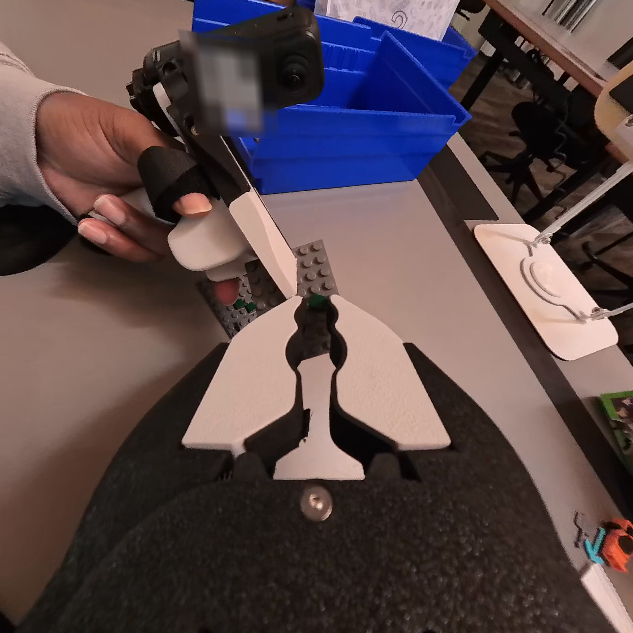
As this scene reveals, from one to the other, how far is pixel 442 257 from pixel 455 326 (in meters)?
0.107

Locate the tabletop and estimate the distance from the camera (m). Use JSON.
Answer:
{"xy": [376, 246], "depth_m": 0.333}

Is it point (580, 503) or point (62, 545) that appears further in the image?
point (580, 503)

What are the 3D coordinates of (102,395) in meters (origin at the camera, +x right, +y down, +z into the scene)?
(-0.148, 0.055, 0.183)

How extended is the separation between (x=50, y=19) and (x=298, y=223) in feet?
1.419

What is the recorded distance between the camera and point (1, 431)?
0.161 m

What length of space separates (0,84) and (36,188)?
1.87 inches

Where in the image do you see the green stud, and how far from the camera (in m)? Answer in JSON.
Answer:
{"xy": [316, 302], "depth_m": 0.144}

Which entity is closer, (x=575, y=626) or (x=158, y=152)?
(x=575, y=626)

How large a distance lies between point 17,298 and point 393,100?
1.717 ft

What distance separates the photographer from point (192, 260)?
0.476ft

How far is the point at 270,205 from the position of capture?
1.026ft

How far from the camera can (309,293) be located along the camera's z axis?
149 mm

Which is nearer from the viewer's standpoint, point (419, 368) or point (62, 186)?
point (419, 368)

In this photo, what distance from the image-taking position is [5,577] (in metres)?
0.136

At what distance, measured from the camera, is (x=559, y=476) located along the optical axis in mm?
258

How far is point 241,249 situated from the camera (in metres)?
0.142

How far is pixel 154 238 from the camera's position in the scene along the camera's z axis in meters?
0.165

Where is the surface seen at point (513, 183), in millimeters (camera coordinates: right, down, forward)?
(1460, -982, 1965)

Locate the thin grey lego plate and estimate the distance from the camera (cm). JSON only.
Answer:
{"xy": [315, 270], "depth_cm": 15.1}
